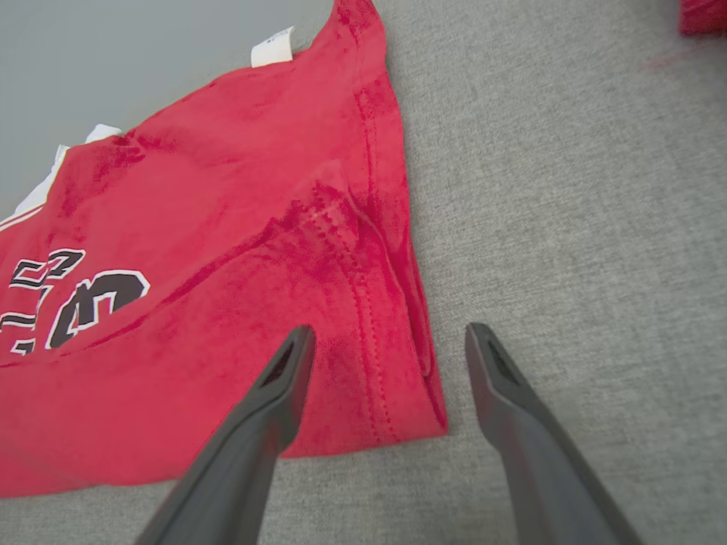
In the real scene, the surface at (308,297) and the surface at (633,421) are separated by 10 centimetres, point to point.
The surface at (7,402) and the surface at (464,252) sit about 22 centimetres from each other.
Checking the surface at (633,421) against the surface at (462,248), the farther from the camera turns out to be the surface at (462,248).
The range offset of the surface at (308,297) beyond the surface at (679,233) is 3 centimetres.
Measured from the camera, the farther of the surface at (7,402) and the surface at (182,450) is the surface at (7,402).
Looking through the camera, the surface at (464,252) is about 12 centimetres away.
